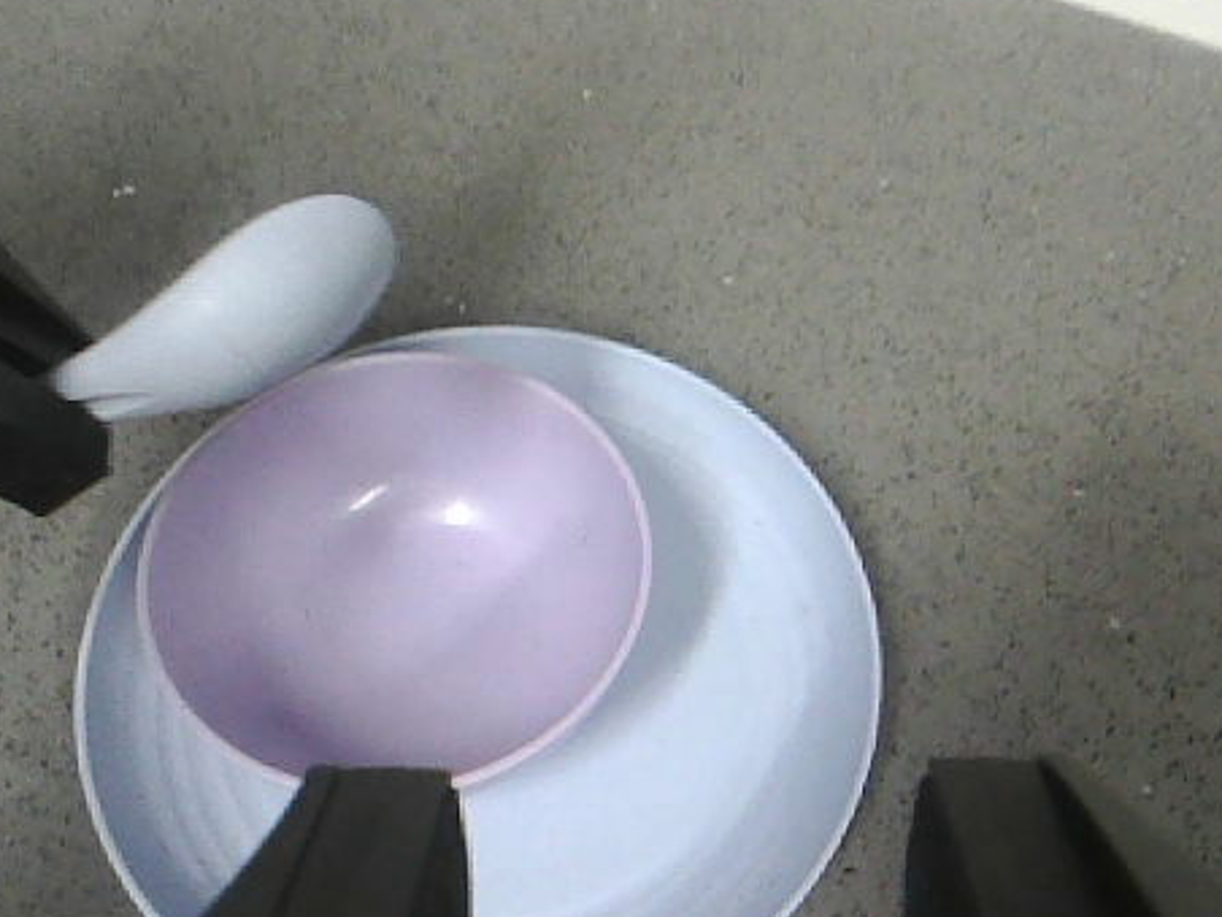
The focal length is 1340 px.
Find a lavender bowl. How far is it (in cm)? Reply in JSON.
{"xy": [398, 558], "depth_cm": 40.8}
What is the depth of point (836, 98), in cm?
54.9
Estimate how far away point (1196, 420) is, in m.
0.478
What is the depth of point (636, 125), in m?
0.531
